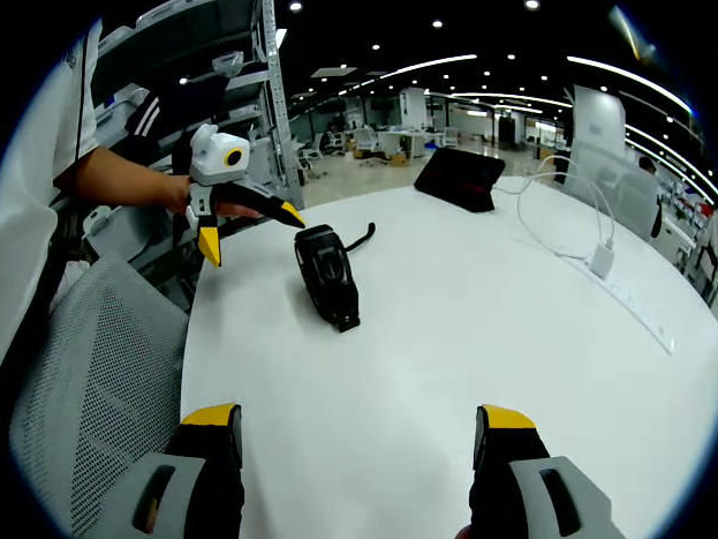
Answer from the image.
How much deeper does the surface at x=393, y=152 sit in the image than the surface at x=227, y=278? Roughly 13 feet.
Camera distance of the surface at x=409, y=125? Around 16 feet.
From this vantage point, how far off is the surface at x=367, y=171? About 13 feet.
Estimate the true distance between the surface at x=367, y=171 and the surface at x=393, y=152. Straight line: 3 feet.
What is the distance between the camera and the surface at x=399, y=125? Roughly 16 feet.
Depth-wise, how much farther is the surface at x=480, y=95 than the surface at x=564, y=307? It's 13 feet farther away.
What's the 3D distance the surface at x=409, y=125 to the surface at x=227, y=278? Approximately 19 feet.
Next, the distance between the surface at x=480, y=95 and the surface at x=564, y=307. 21 feet
